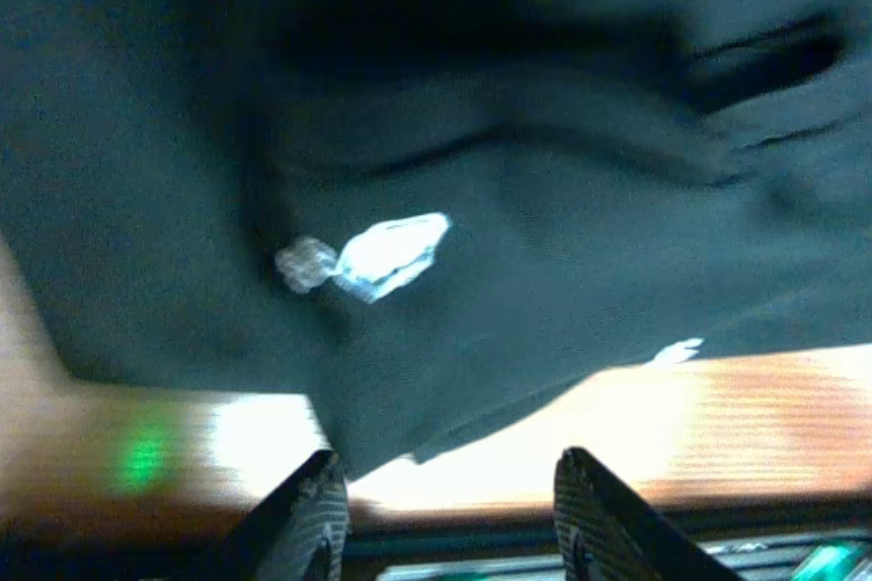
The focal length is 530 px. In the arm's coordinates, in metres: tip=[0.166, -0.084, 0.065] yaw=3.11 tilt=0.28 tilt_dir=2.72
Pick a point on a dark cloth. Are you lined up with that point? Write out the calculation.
Dark cloth: pixel (685, 155)
Spot straight below the gripper: (383, 270)
Offset right in the picture ≈ 0.091 m
Offset up in the picture ≈ 0.030 m
Picture right, in the arm's axes = (cos(yaw), sin(yaw)) = (cos(3.11), sin(3.11)) = (-1.000, 0.032)
Picture up, in the arm's axes = (-sin(yaw), cos(yaw)) = (-0.032, -1.000)
Move = offset right × picture right + offset up × picture up = 0.091 × (-1.000, 0.032) + 0.030 × (-0.032, -1.000) = (-0.092, -0.027) m
Target = tip + move = (0.166, -0.084) + (-0.092, -0.027) = (0.074, -0.111) m
Distance to move = √((-0.092)² + (-0.027)²) = 0.096 m
Lined up (within 0.02 m)? 0.096 ≥ 0.02, so no
